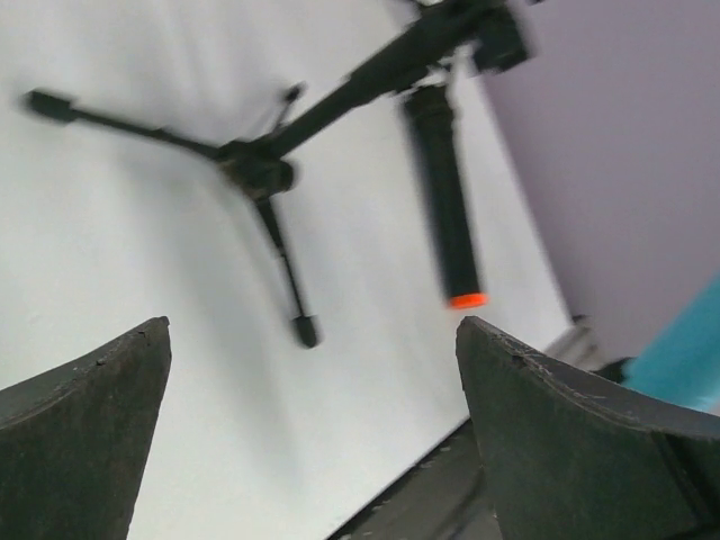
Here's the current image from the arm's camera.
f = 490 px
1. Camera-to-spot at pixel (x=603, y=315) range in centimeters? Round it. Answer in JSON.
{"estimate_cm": 77}
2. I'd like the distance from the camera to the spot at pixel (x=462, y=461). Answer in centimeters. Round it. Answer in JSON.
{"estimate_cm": 42}
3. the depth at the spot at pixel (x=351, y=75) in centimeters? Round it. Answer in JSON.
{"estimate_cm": 24}
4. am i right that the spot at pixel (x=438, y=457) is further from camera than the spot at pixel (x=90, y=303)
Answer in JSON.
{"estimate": true}
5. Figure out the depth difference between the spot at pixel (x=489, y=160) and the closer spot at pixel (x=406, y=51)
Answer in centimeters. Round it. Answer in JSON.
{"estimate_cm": 48}
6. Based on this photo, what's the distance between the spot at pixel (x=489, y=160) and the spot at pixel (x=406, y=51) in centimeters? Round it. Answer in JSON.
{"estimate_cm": 51}
